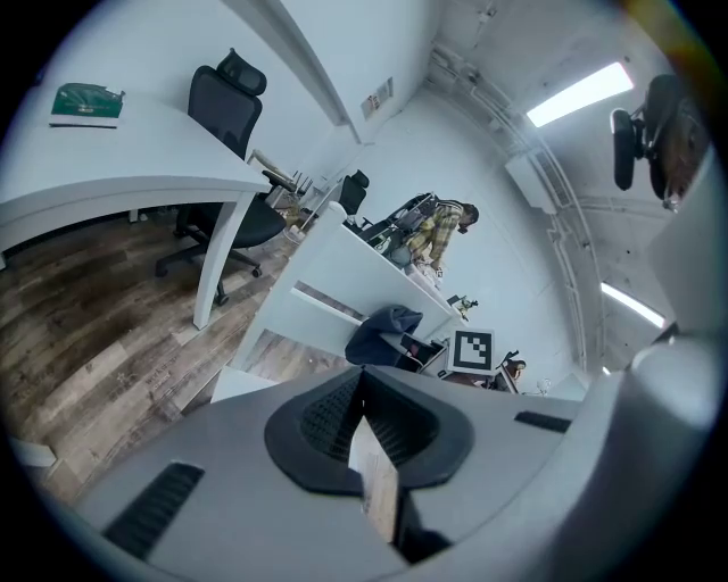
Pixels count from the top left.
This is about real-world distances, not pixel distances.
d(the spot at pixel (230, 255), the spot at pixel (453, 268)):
290 cm
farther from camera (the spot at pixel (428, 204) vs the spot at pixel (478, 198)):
the spot at pixel (478, 198)
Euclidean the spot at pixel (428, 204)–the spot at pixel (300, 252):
141 cm
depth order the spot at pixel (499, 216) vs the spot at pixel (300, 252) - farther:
the spot at pixel (499, 216)
